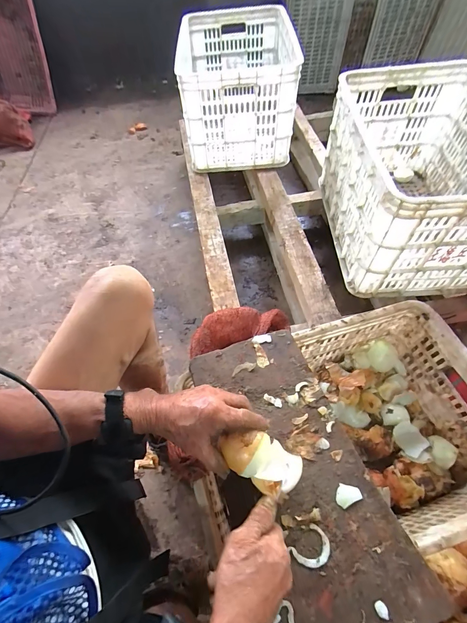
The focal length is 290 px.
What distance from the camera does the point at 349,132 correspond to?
0.733 metres

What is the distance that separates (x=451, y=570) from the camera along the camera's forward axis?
1.420 ft

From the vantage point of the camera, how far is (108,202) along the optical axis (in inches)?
48.02

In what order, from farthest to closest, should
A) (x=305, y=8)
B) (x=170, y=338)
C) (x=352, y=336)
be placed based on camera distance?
(x=305, y=8) > (x=170, y=338) > (x=352, y=336)

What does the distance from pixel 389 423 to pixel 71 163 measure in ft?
5.303

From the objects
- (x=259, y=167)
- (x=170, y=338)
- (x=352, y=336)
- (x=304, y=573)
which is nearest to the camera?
(x=304, y=573)

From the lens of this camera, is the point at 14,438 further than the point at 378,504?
No

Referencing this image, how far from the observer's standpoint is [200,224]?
3.037 ft

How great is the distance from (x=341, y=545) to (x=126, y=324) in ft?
1.353

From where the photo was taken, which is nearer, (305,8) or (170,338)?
(170,338)

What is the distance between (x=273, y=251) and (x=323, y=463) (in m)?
0.739

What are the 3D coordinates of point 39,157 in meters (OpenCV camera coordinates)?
(-0.939, -0.737, 1.423)

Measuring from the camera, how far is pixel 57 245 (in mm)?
1084

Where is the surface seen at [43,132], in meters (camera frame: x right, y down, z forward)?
(-0.977, -0.913, 1.521)

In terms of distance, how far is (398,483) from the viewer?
0.528 meters

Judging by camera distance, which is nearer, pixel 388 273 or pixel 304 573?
pixel 304 573

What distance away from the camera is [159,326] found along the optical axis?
90.0cm

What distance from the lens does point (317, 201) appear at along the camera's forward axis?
40.73 inches

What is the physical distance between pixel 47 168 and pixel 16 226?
1.211ft

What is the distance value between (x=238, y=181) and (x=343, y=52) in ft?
3.253

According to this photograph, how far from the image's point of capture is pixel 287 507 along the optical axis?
39.4 centimetres

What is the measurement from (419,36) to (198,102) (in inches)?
57.16

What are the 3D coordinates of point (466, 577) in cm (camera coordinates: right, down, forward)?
(34.5, 39.6, 42.5)
